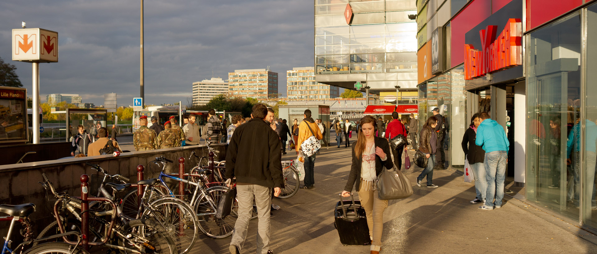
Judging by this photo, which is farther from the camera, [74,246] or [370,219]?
[370,219]

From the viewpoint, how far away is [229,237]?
19.8ft

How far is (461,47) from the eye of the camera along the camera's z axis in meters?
13.4

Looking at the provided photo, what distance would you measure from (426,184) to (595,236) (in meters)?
4.77

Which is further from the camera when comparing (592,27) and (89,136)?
(89,136)

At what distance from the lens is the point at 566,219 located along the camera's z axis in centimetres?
678

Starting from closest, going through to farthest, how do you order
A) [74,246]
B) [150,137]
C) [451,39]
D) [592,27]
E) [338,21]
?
1. [74,246]
2. [592,27]
3. [150,137]
4. [451,39]
5. [338,21]

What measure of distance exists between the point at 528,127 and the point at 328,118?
740 inches

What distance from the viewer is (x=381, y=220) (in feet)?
16.5

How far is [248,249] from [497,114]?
789 centimetres

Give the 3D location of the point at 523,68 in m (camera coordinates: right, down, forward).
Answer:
(4.41, -1.15, 8.76)

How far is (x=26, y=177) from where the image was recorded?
4.62 meters

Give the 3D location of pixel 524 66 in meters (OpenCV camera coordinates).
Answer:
(4.38, -1.17, 8.64)

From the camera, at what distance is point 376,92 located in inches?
1854

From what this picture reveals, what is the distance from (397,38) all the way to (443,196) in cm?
3178

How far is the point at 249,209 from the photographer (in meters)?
4.93

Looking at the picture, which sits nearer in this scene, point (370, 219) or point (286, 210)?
point (370, 219)

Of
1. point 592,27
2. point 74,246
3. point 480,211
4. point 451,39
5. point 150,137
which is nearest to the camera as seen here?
point 74,246

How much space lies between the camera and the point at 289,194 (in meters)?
8.95

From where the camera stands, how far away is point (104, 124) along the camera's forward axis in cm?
1803

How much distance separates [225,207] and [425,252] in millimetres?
2411

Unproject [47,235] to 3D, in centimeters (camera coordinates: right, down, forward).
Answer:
(-227, 98, 404)

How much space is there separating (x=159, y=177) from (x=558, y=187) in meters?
6.17
